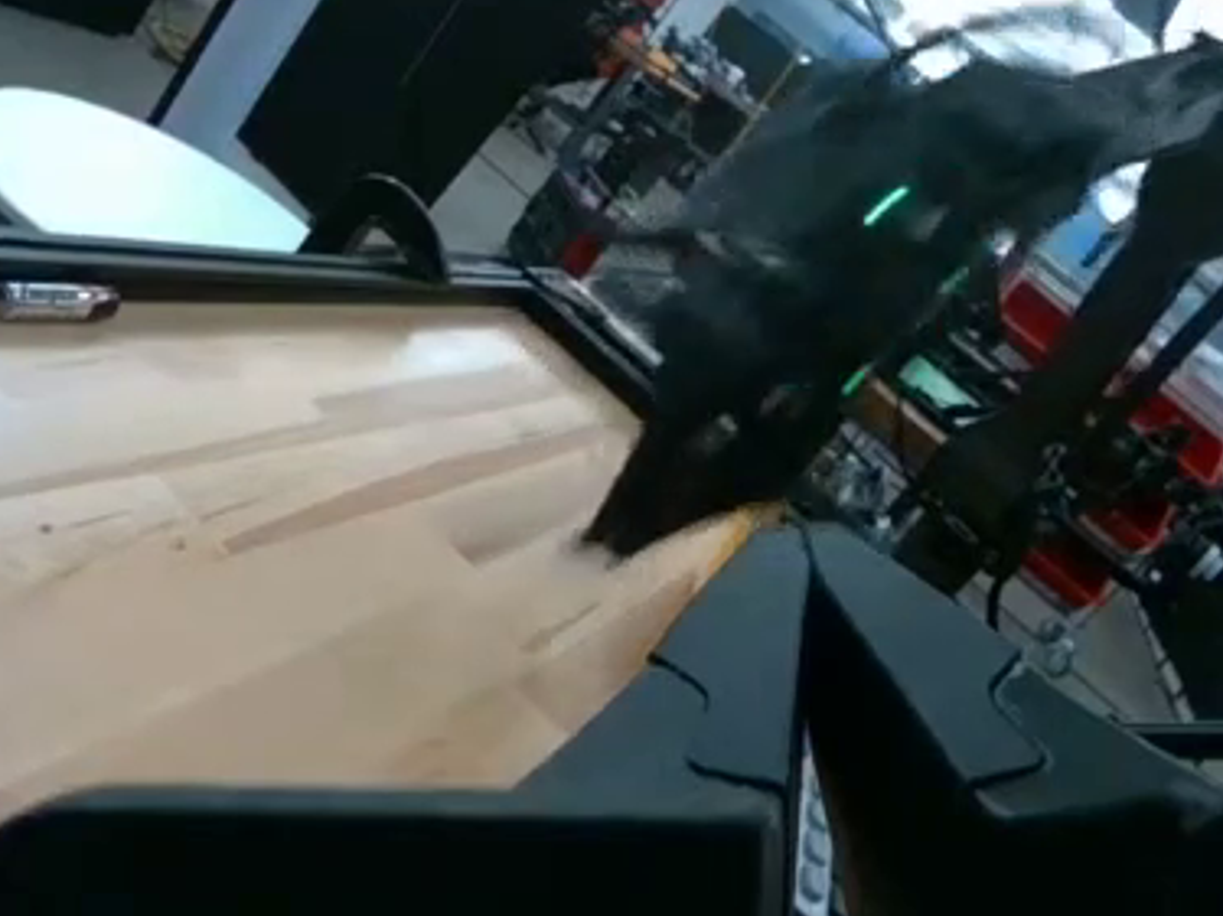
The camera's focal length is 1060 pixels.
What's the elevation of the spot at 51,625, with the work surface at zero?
around 0.0cm

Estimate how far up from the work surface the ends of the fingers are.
around 20.9cm

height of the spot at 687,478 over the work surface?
around 9.2cm

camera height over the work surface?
around 24.4cm

